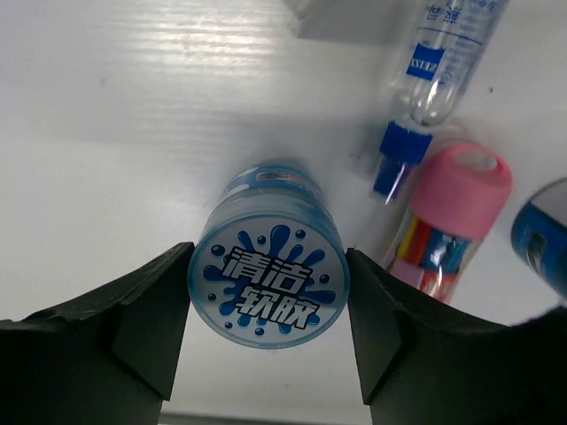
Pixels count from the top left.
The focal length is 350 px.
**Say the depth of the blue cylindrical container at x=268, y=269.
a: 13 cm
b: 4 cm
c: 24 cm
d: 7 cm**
a

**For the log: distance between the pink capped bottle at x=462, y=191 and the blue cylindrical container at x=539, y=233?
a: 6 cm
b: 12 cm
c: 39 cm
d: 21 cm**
a

